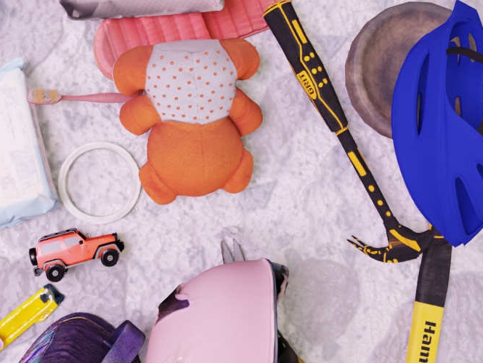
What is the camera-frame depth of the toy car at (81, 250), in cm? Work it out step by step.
Opposite edges: (33, 268), (123, 242)
Actual size across the line of sight ≈ 10.2 cm
Apparent size = √((123 - 33)² + (268 - 242)²) = 94 px
Focal length ≈ 670 px
Depth = focal length × actual size / apparent size = 670 × 10.2 / 94 = 72.7 cm
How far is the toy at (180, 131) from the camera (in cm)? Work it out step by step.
Opposite edges: (187, 40), (187, 196)
Actual size across the line of sight ≈ 17.0 cm
Apparent size = 196 - 40 = 156 px
Depth = focal length × actual size / apparent size = 670 × 17.0 / 156 = 73.0 cm
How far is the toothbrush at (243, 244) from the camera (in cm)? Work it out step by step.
Opposite edges: (222, 253), (268, 253)
Actual size across the line of sight ≈ 4.7 cm
Apparent size = 268 - 222 = 46 px
Depth = focal length × actual size / apparent size = 670 × 4.7 / 46 = 68.5 cm
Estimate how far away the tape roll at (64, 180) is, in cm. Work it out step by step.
Opposite edges: (57, 186), (141, 186)
Actual size across the line of sight ≈ 9.5 cm
Apparent size = 141 - 57 = 84 px
Depth = focal length × actual size / apparent size = 670 × 9.5 / 84 = 75.8 cm
